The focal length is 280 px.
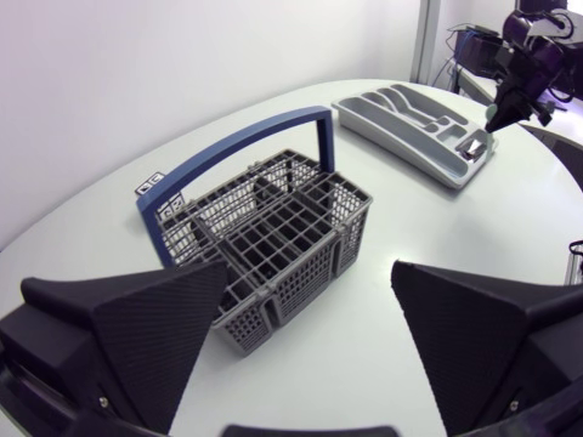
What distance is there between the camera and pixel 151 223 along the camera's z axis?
193 millimetres

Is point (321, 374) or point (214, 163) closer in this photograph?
point (214, 163)

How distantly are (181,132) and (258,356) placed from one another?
599 mm

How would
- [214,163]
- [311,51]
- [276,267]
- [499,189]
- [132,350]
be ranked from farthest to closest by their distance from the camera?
1. [311,51]
2. [499,189]
3. [276,267]
4. [214,163]
5. [132,350]

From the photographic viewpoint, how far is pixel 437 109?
64.2 centimetres

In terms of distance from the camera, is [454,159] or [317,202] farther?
[454,159]

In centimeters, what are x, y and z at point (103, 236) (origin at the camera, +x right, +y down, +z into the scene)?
(-36.1, 4.0, 44.1)

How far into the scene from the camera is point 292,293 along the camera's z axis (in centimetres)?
29.0

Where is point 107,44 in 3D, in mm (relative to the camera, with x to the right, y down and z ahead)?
(-410, -363, 407)

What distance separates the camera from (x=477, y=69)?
0.967 metres

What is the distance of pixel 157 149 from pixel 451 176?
0.671m

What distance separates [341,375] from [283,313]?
0.102m

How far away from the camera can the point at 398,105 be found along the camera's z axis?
2.219ft

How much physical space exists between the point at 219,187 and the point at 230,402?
259 millimetres

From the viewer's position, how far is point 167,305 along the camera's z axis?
0.065m

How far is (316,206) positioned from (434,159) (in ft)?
1.254

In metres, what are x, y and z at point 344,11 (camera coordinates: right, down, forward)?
(0.173, -0.715, 0.744)

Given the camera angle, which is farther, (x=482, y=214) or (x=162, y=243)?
(x=482, y=214)

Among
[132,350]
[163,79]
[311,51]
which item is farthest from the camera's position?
[311,51]

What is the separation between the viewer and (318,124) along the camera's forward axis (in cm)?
28.2

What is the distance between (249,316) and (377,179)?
366 mm

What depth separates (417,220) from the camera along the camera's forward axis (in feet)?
1.399

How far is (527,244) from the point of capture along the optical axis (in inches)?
14.29
